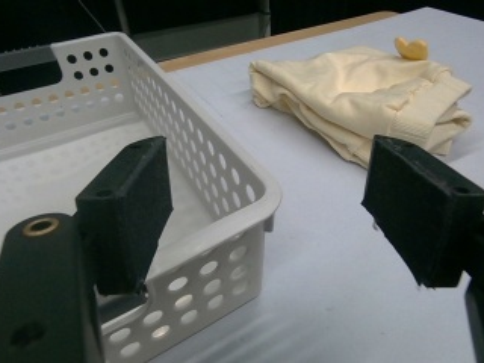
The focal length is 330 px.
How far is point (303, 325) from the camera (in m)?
0.18
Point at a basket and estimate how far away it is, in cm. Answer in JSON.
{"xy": [24, 144], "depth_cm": 31.4}
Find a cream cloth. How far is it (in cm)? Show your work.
Pixel: (360, 94)
Opposite edges: (295, 115), (467, 91)
Apparent span = √((467 − 295)² + (115 − 91)²) = 174 px
Physical span ≈ 15.0 cm
Depth = focal length × physical span ÷ apparent span = 330 × 15.0 ÷ 174 = 28.4 cm
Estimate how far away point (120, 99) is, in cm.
34.5
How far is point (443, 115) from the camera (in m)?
0.28
